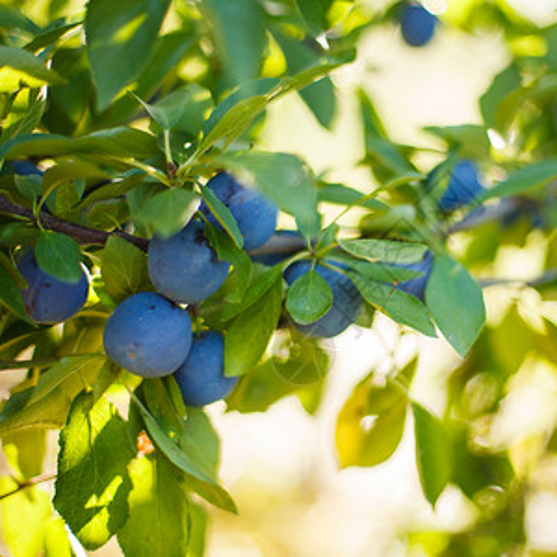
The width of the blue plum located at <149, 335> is one inch.
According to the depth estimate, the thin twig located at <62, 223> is thirteen inches from the camera.
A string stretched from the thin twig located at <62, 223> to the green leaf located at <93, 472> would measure three inches.
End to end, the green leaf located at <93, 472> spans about two inches.
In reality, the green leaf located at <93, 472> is one inch wide.
